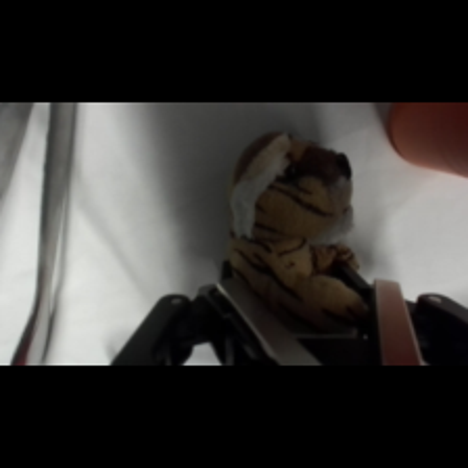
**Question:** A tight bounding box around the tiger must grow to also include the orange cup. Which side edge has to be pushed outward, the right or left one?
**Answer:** right

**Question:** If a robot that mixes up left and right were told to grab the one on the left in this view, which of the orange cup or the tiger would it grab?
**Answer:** the orange cup

